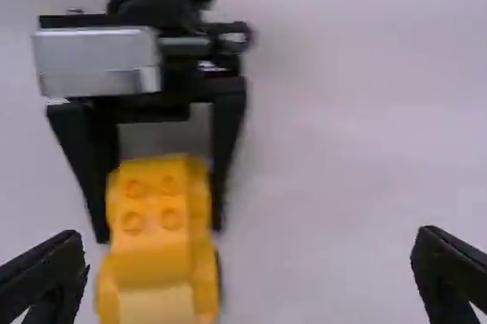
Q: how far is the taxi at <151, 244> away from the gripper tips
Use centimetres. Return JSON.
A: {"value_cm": 7.0}
